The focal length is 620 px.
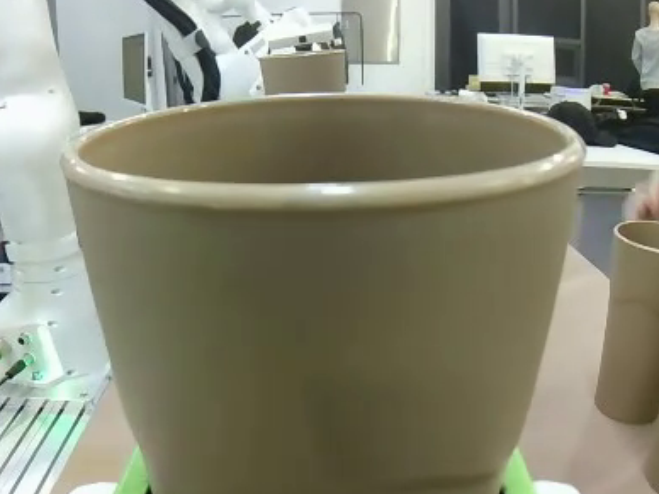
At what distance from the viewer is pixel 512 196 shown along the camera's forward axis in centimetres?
6.6

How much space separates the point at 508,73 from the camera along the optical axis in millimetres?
5272

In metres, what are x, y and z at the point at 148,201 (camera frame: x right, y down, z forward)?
(-0.019, -0.005, 0.063)

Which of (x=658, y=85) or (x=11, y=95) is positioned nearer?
(x=11, y=95)

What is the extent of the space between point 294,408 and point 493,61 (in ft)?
18.54

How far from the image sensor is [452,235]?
2.52 inches

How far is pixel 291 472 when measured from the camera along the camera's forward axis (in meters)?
0.08

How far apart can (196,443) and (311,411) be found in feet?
0.06

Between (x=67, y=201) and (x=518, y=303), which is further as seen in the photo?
(x=67, y=201)

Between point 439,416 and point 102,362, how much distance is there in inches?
32.54

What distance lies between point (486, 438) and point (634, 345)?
0.43 m

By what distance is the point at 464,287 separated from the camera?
67 mm

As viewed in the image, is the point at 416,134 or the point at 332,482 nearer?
the point at 332,482

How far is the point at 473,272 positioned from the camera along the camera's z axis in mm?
67

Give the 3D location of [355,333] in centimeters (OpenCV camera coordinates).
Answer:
(0.3, 0.9, 6.6)

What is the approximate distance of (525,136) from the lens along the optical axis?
0.327 feet

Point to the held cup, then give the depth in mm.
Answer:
[325, 342], 67 mm

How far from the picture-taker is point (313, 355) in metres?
0.07
